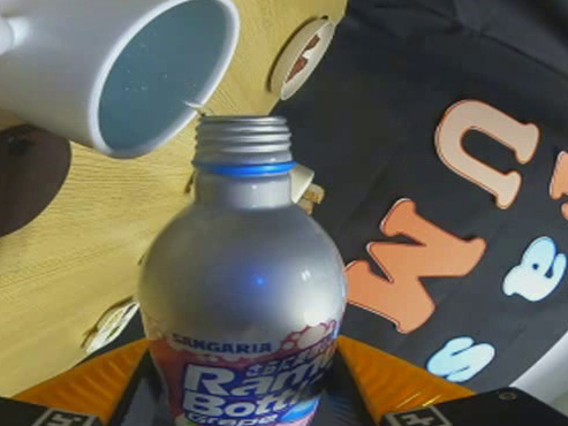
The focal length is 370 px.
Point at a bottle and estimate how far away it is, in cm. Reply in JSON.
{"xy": [242, 284], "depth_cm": 9.2}
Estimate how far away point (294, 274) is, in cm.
9.5
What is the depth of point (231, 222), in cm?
9.9
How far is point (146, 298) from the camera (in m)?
0.105
